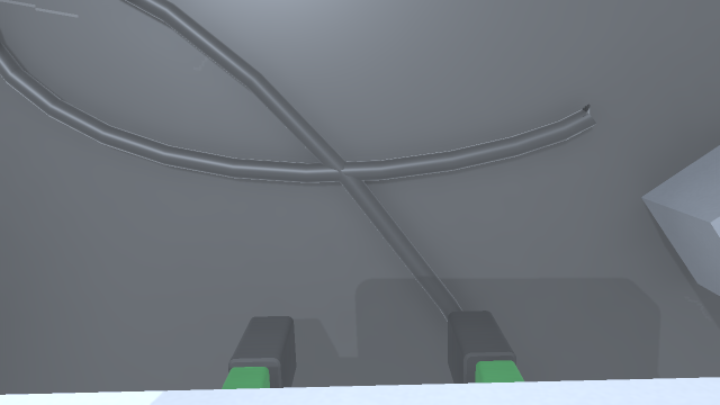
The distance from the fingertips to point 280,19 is 78 millimetres.
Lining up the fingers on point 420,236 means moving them 13 millimetres right and 20 millimetres up.
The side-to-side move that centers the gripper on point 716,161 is 80 millimetres right.
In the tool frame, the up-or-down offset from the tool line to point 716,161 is 40 millimetres up.
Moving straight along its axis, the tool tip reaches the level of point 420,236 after 19 millimetres.
